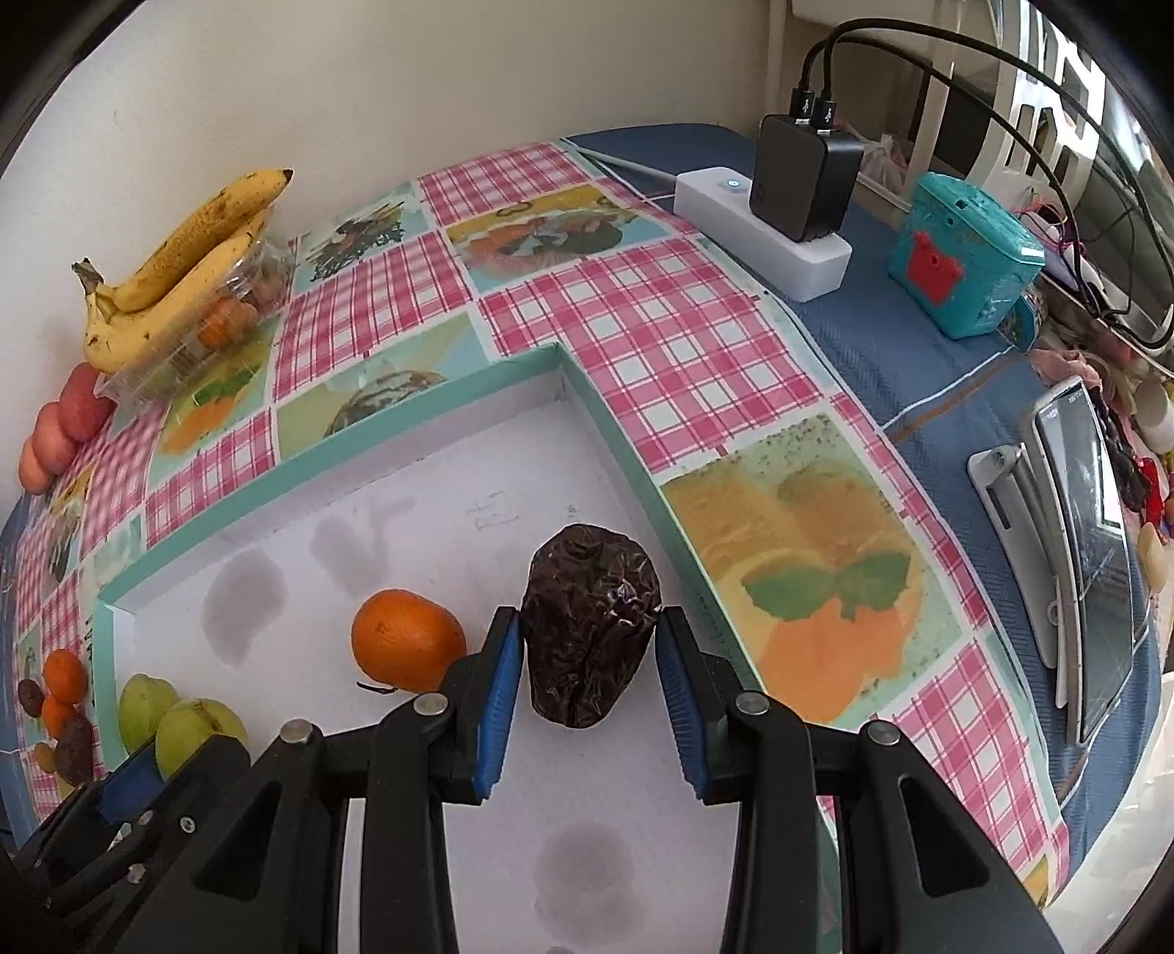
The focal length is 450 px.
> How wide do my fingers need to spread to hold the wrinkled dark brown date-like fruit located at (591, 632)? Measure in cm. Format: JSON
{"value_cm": 3.5}
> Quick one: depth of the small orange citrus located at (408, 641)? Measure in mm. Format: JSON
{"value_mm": 113}
